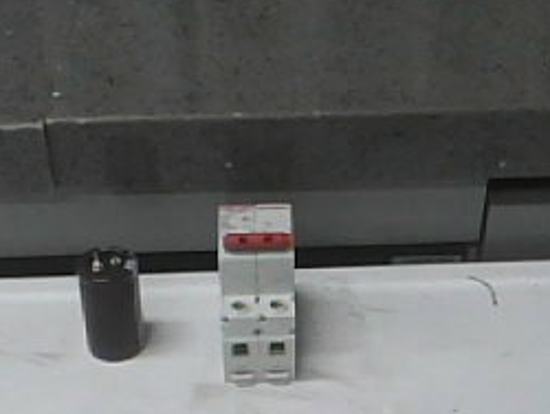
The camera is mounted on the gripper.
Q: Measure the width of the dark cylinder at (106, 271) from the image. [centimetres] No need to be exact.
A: Roughly 3cm.
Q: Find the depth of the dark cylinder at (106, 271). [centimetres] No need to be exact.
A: Close to 51cm.
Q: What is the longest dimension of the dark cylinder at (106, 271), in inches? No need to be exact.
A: 2in end to end.
